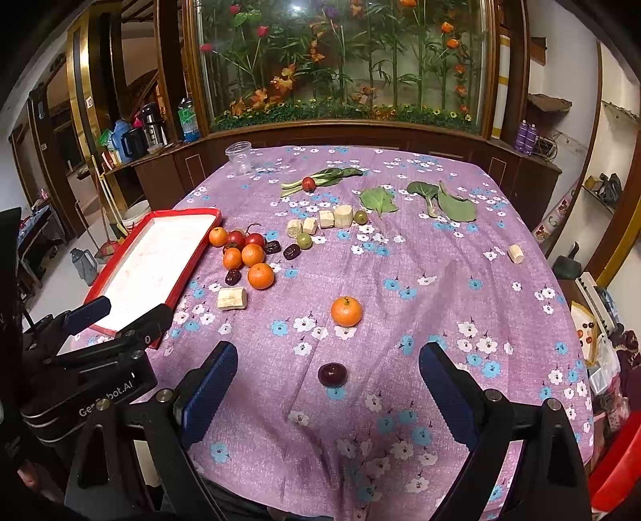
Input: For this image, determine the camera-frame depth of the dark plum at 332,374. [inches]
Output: ~8.9 inches
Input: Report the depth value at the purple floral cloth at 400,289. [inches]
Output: ~12.8 inches
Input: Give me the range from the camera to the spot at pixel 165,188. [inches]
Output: ~55.2 inches
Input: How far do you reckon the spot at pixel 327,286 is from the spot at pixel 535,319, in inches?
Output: ~12.7 inches
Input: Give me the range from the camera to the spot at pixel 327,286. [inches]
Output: ~13.2 inches
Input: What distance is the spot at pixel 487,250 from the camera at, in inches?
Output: ~14.7 inches
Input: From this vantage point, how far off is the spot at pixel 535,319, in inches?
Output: ~10.5 inches
